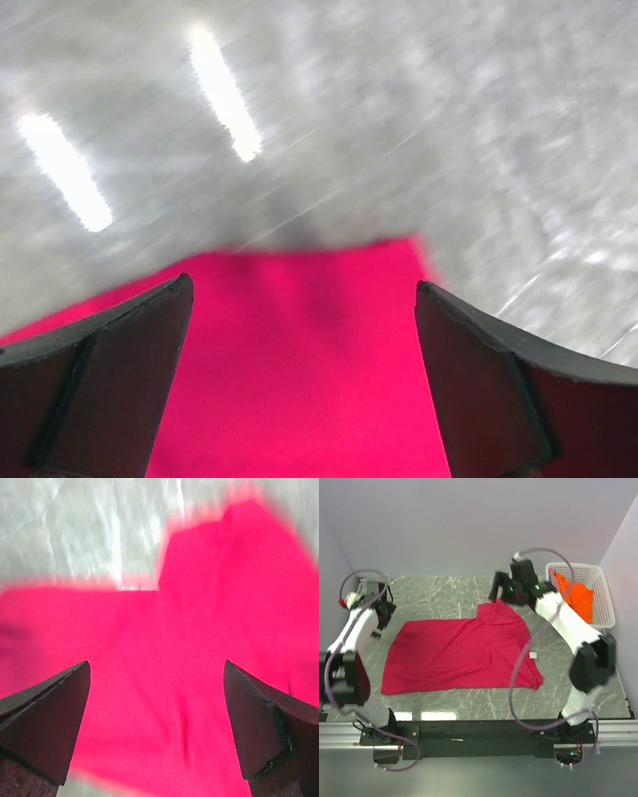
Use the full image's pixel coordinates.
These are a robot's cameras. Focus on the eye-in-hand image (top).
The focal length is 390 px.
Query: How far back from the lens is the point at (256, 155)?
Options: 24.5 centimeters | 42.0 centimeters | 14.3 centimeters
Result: 24.5 centimeters
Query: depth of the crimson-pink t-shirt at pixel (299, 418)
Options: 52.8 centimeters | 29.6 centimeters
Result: 29.6 centimeters
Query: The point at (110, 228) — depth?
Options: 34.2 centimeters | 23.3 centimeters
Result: 23.3 centimeters
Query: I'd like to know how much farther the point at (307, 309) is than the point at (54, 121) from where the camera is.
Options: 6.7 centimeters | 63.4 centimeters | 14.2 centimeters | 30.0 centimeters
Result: 6.7 centimeters
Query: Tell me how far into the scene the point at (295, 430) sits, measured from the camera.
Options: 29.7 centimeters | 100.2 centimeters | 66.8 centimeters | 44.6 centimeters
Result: 29.7 centimeters
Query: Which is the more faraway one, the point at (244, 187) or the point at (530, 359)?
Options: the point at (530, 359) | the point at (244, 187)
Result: the point at (244, 187)
